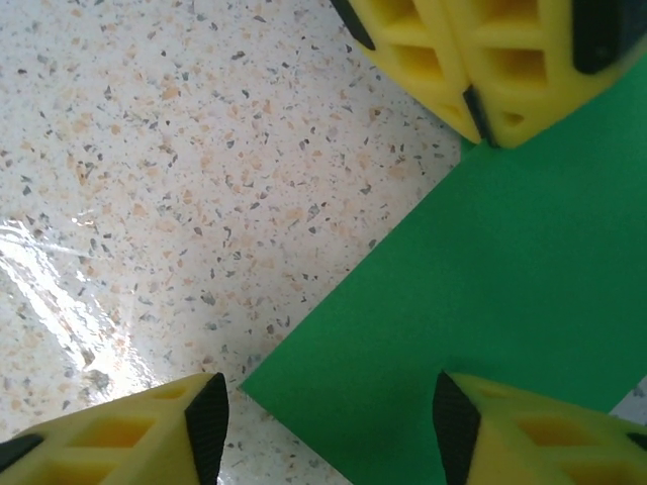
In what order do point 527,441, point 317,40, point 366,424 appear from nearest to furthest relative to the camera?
point 527,441 < point 366,424 < point 317,40

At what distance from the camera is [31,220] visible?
0.381 ft

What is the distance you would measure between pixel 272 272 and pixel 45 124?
0.082 metres

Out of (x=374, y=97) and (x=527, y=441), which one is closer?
(x=527, y=441)

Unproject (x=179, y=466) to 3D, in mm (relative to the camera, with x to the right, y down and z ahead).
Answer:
(-25, 37, 66)

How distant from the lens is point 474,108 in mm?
79

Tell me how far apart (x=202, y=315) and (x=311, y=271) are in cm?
3.5

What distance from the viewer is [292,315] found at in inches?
4.73

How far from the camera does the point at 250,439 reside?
116 mm

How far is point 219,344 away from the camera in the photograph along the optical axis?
0.118 metres

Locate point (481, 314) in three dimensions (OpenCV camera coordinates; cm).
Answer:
(4.3, 1.9, 10.9)

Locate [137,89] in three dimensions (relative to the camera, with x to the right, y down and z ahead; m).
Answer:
(-0.058, -0.049, 0.122)

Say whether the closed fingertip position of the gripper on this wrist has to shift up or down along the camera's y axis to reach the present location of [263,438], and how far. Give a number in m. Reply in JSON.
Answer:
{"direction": "down", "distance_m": 0.022}

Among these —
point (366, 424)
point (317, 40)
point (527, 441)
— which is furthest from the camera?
point (317, 40)

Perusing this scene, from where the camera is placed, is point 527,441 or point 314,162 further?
point 314,162

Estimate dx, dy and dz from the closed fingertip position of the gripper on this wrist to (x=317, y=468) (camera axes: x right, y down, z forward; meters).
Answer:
(-0.003, 0.032, 0.024)

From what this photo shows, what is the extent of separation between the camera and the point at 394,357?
108mm

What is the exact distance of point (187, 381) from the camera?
0.277 feet

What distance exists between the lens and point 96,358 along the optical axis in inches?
4.51

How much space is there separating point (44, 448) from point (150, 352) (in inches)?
2.22

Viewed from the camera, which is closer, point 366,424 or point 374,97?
point 366,424

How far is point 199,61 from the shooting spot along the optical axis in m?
0.125

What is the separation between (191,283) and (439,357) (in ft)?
0.245

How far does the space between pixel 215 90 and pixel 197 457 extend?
103 mm

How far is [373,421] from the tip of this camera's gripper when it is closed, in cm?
2.3

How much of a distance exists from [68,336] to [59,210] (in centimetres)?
3.8

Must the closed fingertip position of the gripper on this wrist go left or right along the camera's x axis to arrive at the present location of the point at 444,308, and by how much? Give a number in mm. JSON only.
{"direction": "right", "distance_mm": 31}
